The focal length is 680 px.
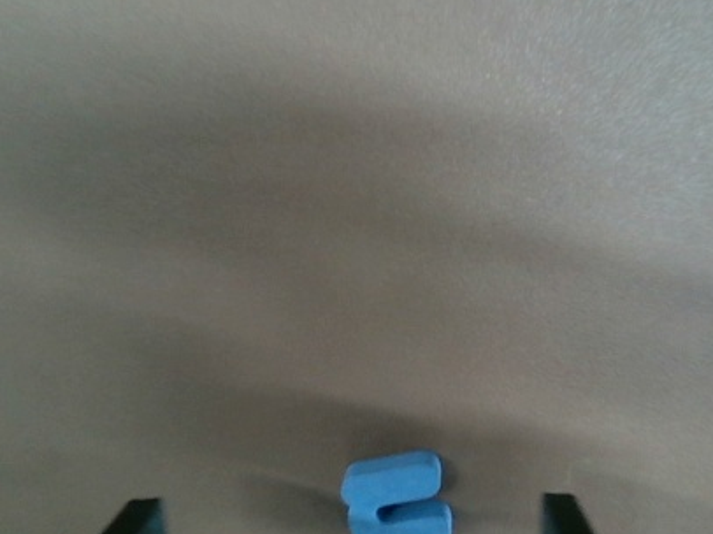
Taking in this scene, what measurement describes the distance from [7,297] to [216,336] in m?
0.051

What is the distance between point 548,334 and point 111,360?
10.5 cm

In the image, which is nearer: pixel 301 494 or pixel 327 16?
pixel 327 16

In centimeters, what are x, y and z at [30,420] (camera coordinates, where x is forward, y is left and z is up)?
(17.5, 8.1, -3.8)

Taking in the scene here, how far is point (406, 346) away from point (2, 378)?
10.0 centimetres

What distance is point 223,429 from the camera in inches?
6.70

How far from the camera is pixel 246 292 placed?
16.1cm

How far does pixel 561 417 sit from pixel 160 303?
0.325 feet

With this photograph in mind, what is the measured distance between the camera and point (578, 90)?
0.143m

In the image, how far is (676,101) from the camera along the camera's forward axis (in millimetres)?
141

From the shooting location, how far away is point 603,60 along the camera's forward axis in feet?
0.462

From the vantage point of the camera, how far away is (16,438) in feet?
0.579

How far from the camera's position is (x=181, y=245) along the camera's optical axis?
16.0 cm

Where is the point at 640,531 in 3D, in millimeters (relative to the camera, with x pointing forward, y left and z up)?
(165, -71, -66)

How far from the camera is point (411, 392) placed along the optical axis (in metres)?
0.163

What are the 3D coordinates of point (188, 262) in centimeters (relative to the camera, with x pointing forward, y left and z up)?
(16.1, 3.9, 0.1)

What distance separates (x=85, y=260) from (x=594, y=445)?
0.423ft

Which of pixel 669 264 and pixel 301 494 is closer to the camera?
pixel 669 264

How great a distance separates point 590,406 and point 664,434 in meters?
0.019

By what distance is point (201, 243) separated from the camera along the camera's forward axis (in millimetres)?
160

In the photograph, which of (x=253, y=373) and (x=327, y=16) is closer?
(x=327, y=16)
